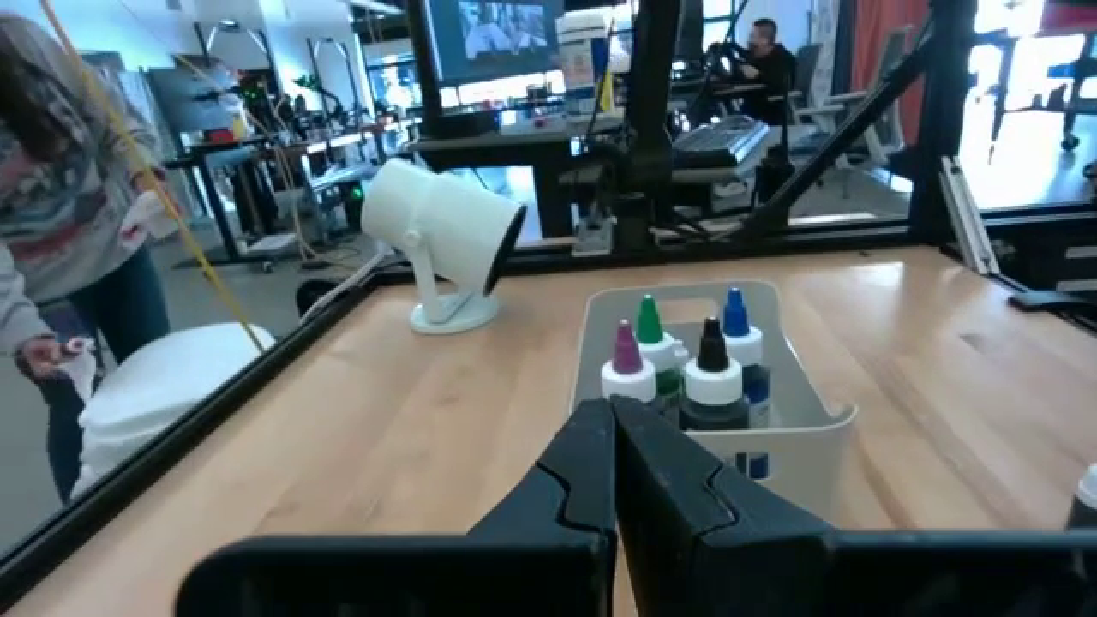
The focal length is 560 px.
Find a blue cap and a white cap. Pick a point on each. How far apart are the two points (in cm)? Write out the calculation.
Blue cap: at (737, 323), depth: about 29.5 cm
White cap: at (713, 388), depth: about 26.5 cm
Offset across the image: about 3.7 cm
Depth offset = 29.5 - 26.5 = 3.0 cm
Straight-line distance = sqrt(offset across the image^2 + depth offset^2) = sqrt(3.7^2 + 3.0^2) = 4.8 cm
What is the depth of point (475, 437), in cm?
42.4
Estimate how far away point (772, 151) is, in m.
0.825
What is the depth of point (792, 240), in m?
0.717
